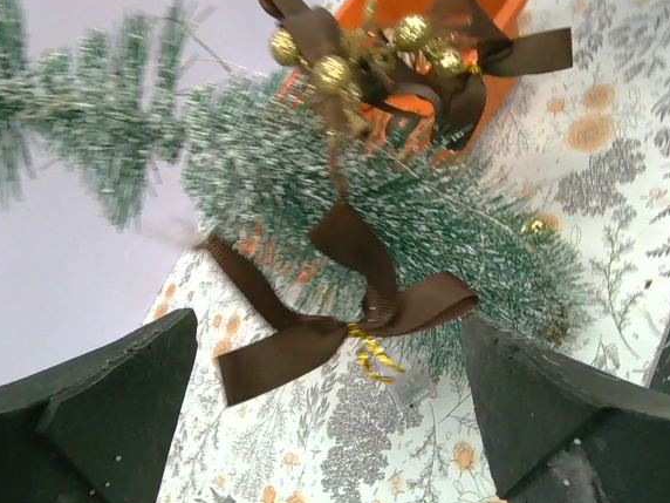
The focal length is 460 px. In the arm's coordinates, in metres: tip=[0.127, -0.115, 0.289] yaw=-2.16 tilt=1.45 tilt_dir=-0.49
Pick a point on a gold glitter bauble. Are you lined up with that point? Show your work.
Gold glitter bauble: at (285, 53)
Spot straight below the gripper: (553, 441)
Offset right in the picture ≈ 0.007 m, ignoring height (the point only appears left of the landing spot because of the viewpoint)
Offset up in the picture ≈ 0.092 m
Picture right, in the arm's axes = (cos(yaw), sin(yaw)) = (cos(-2.16), sin(-2.16)) = (-0.556, -0.831)
Picture up, in the arm's axes = (-sin(yaw), cos(yaw)) = (0.831, -0.556)
Move = offset right · picture right + offset up · picture up = 0.007 · (-0.556, -0.831) + 0.092 · (0.831, -0.556) = (0.073, -0.057) m
Target = tip + move = (0.127, -0.115) + (0.073, -0.057) = (0.200, -0.172) m
Distance to move = √(0.073² + (-0.057)²) = 0.093 m
Lined up (within 0.02 m)? 0.093 ≥ 0.02, so no
